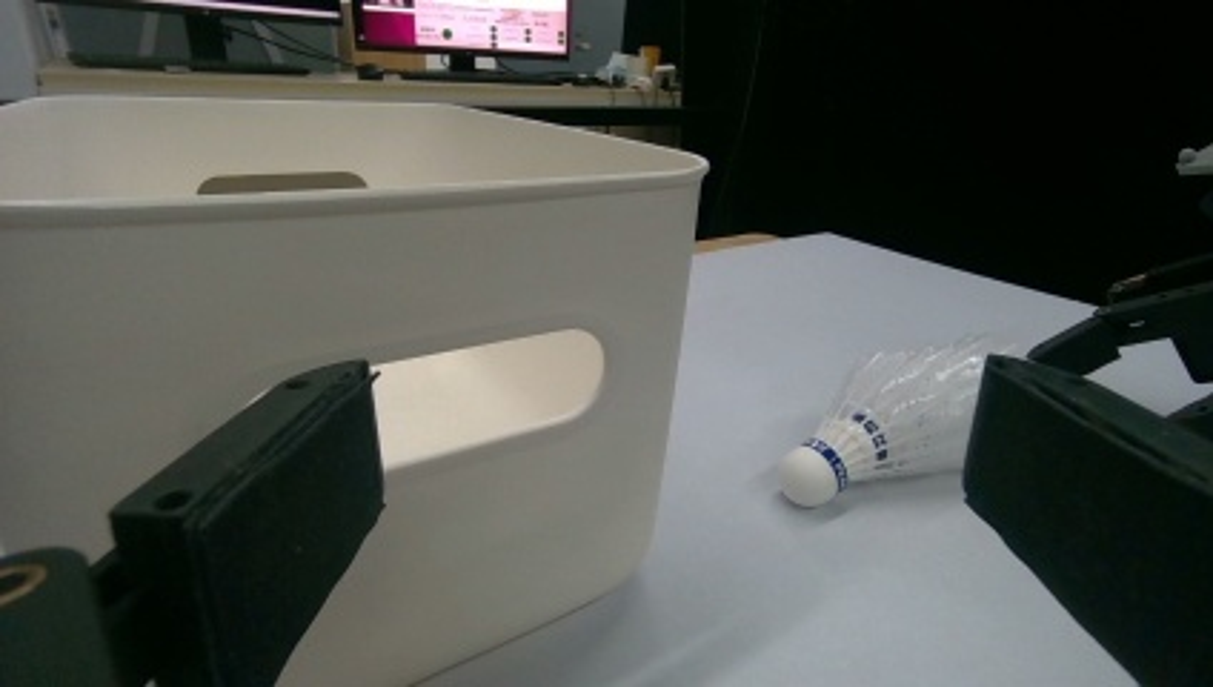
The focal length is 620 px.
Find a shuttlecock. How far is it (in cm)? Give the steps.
Pixel: (894, 427)
Endpoints: (879, 353), (911, 472)
Size in pixels = √((911 − 879)² + (472 − 353)²) = 123 px
Physical size ≈ 5.8 cm
Distance = focal length × physical size ÷ size in pixels = 620 × 5.8 ÷ 123 = 29.2 cm
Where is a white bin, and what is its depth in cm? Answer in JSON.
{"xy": [502, 253], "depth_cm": 13.6}
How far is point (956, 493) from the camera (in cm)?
28.5
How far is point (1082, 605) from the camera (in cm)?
7.2
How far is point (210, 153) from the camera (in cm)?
30.7
